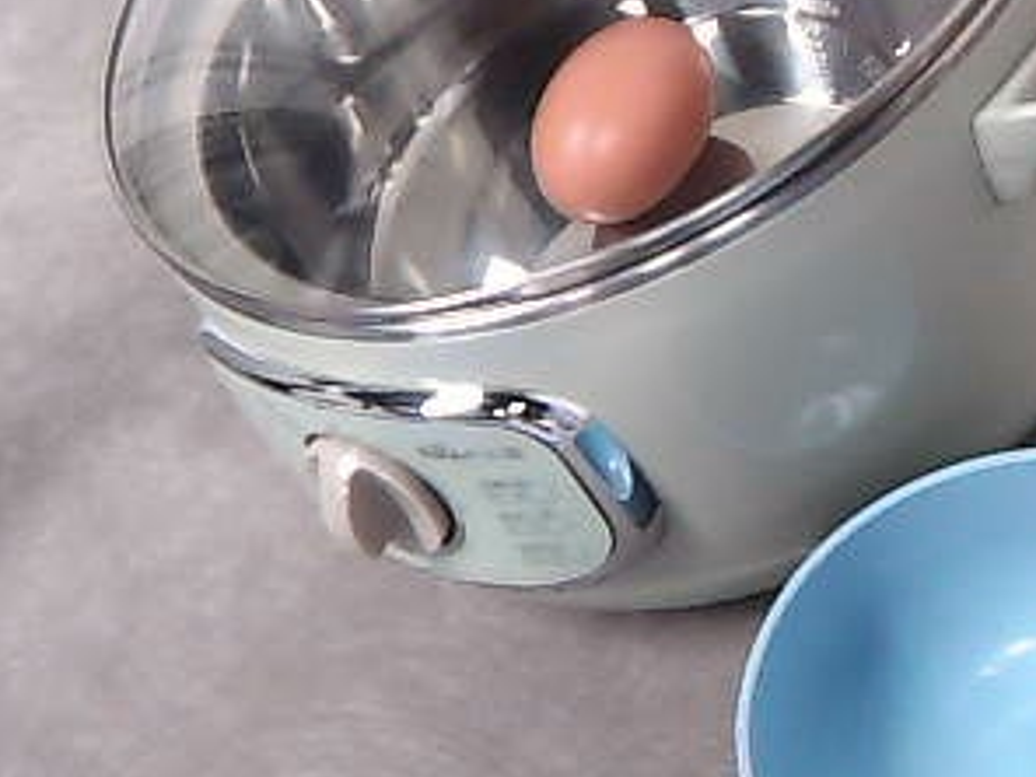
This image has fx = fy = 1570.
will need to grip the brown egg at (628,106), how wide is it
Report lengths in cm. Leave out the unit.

5.4

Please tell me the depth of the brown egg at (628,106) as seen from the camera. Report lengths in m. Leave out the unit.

0.401

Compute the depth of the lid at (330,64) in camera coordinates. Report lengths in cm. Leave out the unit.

45.4

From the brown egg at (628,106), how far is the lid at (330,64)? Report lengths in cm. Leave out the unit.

10.2

